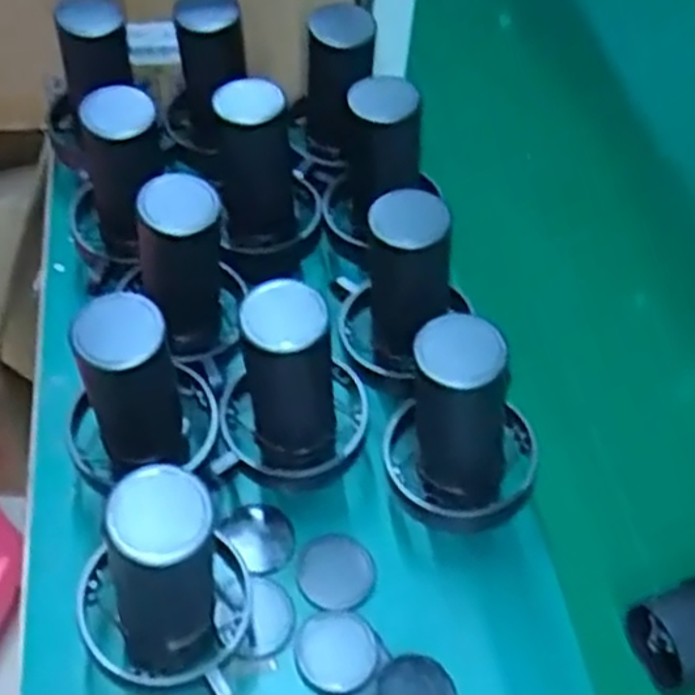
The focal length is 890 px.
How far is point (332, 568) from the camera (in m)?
0.60
